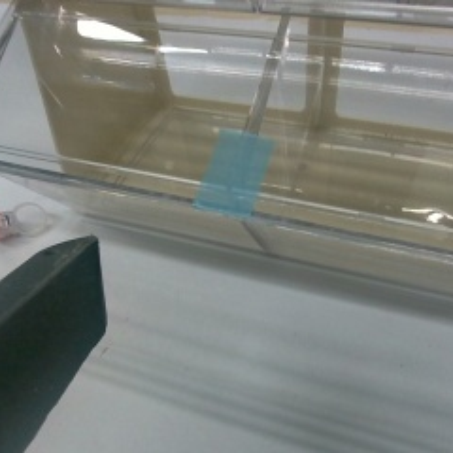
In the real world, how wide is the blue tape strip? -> 1.8 centimetres
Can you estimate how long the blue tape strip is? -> 2.9 centimetres
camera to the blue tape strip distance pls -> 13.7 centimetres
